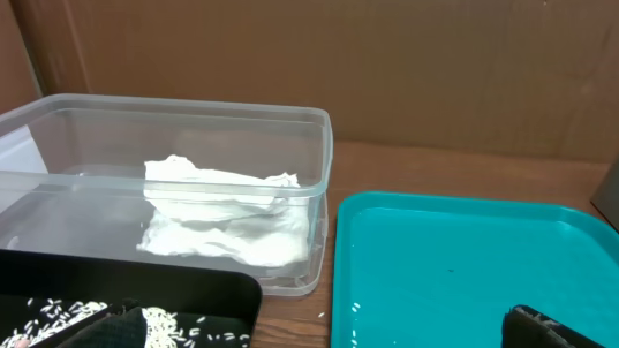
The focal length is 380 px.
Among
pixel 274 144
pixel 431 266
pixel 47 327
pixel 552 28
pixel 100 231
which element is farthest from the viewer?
pixel 552 28

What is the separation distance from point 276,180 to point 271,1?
27.1 cm

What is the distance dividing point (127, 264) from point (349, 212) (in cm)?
23.1

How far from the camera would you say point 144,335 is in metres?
0.10

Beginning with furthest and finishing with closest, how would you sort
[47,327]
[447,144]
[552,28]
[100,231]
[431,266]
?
[447,144] > [552,28] > [431,266] > [100,231] > [47,327]

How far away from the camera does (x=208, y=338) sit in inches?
10.92

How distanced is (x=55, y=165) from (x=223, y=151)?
0.19m

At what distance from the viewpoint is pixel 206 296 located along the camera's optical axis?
0.951 ft

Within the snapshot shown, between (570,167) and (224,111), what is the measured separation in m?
0.53

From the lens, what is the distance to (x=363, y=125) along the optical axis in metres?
0.61

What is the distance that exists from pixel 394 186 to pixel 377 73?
184 mm

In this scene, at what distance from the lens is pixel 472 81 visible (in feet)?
1.81

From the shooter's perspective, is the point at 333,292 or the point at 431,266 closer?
the point at 333,292

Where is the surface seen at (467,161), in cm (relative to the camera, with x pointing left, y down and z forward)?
(-24.4, -1.9, 56.9)

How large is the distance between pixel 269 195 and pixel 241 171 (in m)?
0.21

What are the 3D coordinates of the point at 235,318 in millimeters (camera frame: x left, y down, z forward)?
(58, 114, 293)

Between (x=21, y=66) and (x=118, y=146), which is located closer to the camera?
(x=118, y=146)

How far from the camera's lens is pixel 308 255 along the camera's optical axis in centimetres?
32.6

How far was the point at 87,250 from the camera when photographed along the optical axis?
1.141 feet

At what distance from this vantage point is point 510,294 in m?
0.32

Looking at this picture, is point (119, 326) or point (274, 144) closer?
point (119, 326)

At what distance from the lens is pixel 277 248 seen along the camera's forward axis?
1.055 feet

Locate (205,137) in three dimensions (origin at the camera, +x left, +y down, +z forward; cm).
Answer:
(12.3, -4.3, 45.2)
